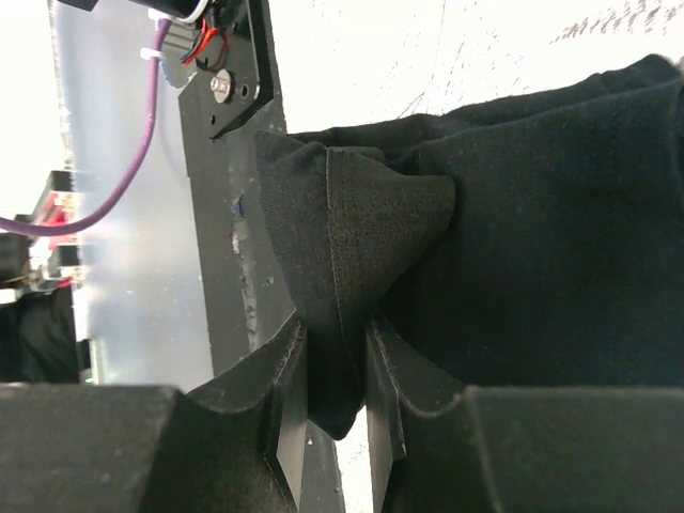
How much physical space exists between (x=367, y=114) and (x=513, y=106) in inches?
2.64

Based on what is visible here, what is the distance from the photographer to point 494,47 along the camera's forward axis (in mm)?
137

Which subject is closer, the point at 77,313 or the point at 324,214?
the point at 324,214

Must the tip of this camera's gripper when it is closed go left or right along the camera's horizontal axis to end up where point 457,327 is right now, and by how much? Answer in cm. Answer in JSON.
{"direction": "right", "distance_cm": 3.9}

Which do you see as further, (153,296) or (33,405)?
(153,296)

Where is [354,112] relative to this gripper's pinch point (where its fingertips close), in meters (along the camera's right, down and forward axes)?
(0.007, -0.084, 0.035)

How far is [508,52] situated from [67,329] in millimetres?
947

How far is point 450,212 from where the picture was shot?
0.425ft

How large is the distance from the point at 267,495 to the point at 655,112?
0.385 feet

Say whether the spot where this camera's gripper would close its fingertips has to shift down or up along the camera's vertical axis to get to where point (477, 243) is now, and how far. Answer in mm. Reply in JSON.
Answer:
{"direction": "up", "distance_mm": 25}

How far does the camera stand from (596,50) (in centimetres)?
11.6

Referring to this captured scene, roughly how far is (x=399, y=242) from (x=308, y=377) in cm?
4.6

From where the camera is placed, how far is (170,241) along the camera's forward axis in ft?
1.125

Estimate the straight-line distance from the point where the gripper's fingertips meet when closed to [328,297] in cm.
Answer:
3.2

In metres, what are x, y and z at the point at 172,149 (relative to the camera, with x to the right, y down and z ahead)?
(-0.135, -0.089, 0.333)

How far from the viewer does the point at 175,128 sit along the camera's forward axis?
12.83 inches

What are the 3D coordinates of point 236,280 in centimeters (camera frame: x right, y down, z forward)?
(-6.7, 1.2, 26.7)

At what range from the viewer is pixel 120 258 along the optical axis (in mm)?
447

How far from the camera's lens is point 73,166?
0.601m

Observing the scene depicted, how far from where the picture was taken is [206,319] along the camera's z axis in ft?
0.981

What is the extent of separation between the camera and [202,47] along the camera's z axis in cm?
27.0

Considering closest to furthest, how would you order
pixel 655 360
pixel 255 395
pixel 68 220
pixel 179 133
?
1. pixel 255 395
2. pixel 655 360
3. pixel 179 133
4. pixel 68 220

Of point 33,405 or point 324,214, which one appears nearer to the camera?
point 33,405

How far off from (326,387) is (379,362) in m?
0.038

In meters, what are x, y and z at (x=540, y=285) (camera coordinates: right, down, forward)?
(0.056, 0.007, 0.119)

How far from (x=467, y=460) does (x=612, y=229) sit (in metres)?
0.094

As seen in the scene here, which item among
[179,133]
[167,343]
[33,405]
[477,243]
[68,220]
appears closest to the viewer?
[33,405]
